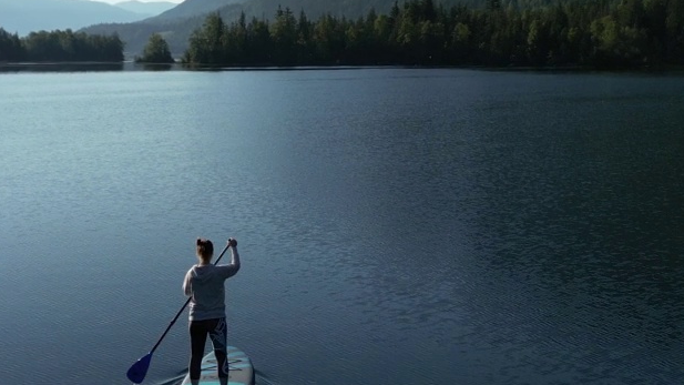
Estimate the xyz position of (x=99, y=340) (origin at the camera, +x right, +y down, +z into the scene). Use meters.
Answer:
(-6.41, 3.90, 20.26)

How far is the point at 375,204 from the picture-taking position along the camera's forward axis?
1472 inches

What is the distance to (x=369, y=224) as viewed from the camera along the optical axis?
3346 cm

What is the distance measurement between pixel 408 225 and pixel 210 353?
15.9 m

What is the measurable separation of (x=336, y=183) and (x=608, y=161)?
717 inches

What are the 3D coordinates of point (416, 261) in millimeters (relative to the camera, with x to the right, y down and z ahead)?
(2469, 2353, 28355)

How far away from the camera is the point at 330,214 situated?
35.3 metres

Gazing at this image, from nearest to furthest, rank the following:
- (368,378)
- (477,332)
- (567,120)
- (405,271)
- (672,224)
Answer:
(368,378) < (477,332) < (405,271) < (672,224) < (567,120)

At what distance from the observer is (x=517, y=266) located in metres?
28.2

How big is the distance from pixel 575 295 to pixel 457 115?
5351cm

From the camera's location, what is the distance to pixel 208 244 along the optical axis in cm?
1615

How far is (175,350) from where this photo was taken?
2013 cm

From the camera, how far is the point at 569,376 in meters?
19.5

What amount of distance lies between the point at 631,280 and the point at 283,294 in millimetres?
11266

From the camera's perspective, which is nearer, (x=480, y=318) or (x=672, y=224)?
(x=480, y=318)

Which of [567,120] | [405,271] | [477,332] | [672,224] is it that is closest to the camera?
[477,332]

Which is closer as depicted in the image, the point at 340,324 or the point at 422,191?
the point at 340,324

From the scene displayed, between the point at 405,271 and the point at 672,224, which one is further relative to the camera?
the point at 672,224

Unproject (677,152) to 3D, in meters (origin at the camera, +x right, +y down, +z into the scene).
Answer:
(21.37, -2.77, 54.58)

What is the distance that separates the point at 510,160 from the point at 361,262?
81.8 ft

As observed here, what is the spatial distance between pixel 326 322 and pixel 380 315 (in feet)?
5.48

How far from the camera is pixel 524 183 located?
42.9 meters

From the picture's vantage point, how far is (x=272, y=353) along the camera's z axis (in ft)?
64.9
